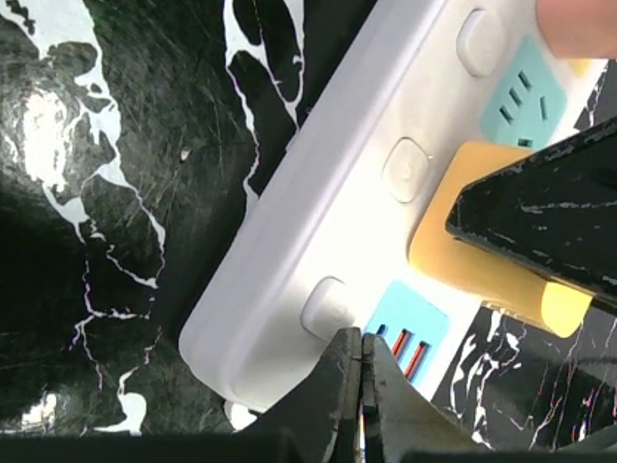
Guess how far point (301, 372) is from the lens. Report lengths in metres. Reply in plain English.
The range from the camera to point (301, 372) is 0.144 m.
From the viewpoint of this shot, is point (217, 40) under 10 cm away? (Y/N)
N
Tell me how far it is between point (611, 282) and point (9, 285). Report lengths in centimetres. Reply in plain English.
The distance of point (611, 282) from point (9, 285) is about 12.6 cm.
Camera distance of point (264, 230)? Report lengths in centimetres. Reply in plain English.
The camera sees point (264, 230) at a depth of 14.5 cm.
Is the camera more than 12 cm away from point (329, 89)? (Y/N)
Y
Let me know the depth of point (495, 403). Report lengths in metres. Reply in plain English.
Point (495, 403) has a depth from the camera of 0.260 m.
